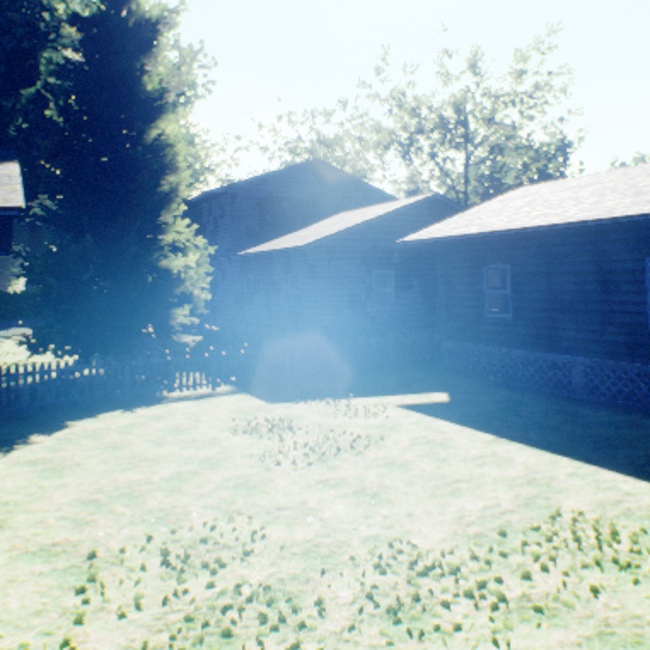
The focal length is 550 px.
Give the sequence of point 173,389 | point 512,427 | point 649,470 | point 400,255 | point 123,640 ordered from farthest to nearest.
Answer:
point 400,255 > point 173,389 > point 512,427 > point 649,470 > point 123,640

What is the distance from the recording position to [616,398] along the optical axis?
14606 mm

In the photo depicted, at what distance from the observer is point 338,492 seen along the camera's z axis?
887 cm

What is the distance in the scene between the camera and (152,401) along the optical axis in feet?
51.2

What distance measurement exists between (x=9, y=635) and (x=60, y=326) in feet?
44.5

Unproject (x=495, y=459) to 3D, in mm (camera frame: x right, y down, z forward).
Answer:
(3020, 2309, 10153)

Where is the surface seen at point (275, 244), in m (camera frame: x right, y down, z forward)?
(-2.11, -3.48, 22.78)

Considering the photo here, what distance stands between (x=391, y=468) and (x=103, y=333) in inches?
491

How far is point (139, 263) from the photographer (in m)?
18.4

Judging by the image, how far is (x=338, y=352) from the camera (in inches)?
757

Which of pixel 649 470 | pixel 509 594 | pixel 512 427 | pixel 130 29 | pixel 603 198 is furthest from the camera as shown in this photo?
pixel 130 29

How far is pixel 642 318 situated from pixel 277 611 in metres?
11.0

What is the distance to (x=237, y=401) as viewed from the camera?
1535cm

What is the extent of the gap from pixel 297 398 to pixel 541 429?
6.34 metres

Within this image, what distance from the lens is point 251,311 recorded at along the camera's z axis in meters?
26.7

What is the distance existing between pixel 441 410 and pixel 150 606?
9.09m

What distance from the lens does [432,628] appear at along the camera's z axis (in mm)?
5564

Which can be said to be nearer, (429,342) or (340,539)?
(340,539)

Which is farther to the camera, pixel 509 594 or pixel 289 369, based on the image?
pixel 289 369

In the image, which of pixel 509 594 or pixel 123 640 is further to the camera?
pixel 509 594

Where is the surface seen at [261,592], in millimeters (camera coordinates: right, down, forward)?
(-669, 2753, 6222)

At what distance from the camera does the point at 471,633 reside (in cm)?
548

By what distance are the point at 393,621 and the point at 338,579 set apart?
0.94 meters
